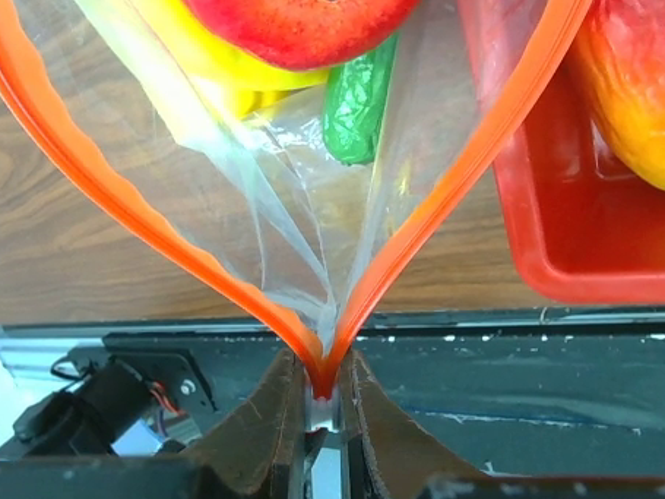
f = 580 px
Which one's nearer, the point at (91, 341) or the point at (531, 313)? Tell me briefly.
Closer: the point at (531, 313)
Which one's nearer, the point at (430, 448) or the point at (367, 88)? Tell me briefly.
Closer: the point at (430, 448)
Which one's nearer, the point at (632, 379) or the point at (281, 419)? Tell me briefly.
Closer: the point at (281, 419)
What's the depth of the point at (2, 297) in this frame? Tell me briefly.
Maybe 25.9 inches.
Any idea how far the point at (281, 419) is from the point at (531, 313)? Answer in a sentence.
The distance is about 10.1 inches.
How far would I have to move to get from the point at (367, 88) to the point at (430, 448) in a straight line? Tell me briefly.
6.3 inches
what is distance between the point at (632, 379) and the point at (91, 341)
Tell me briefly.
Around 20.0 inches, point to point.
